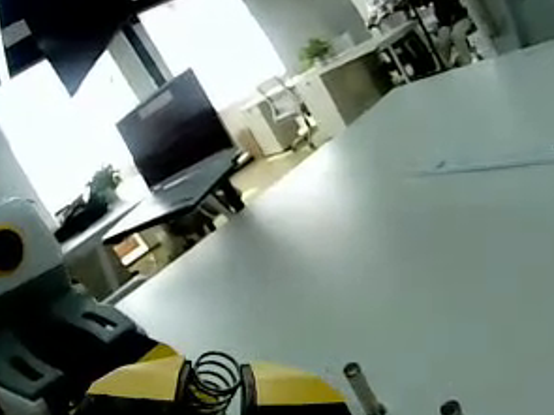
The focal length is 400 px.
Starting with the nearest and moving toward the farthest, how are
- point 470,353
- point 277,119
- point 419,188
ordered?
1. point 470,353
2. point 419,188
3. point 277,119

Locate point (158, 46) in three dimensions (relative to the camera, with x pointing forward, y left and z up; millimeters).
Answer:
(4438, 1407, 1981)

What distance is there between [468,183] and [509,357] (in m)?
0.300

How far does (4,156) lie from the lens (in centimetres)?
345.2

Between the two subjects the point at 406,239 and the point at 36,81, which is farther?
the point at 36,81

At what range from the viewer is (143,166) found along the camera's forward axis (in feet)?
3.653

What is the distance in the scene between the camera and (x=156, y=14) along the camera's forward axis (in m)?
4.431

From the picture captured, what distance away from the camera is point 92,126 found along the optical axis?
394.0 cm

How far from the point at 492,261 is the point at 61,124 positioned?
4.343m

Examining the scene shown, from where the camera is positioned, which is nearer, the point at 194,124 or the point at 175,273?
the point at 175,273

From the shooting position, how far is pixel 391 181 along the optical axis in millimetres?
641

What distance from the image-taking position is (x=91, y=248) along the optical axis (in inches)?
76.60

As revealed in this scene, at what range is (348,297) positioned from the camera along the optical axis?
42.9 cm

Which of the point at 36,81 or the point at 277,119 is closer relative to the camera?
the point at 36,81

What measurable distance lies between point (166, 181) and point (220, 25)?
4.384 meters

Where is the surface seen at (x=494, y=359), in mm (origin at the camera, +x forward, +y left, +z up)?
(252, -167, -114)

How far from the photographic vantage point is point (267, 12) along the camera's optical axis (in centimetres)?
510.5

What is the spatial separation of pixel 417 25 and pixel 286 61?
6.647 ft

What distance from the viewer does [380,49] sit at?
154.01 inches

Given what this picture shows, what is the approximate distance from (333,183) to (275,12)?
514.2 centimetres

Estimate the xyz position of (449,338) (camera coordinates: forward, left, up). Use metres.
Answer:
(0.298, -0.147, -0.109)

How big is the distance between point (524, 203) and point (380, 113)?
71.9cm

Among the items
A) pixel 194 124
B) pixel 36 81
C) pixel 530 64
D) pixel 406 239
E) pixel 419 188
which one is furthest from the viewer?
pixel 36 81
